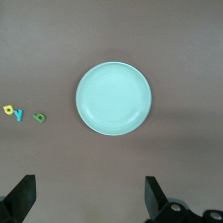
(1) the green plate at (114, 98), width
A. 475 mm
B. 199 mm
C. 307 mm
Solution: B. 199 mm
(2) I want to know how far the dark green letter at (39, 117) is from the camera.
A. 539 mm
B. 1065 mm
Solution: A. 539 mm
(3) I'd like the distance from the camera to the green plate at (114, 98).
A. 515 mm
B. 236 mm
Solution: A. 515 mm
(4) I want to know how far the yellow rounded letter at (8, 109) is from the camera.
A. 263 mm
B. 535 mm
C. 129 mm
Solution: B. 535 mm
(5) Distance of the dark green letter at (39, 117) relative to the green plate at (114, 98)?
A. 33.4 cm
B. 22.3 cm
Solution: B. 22.3 cm
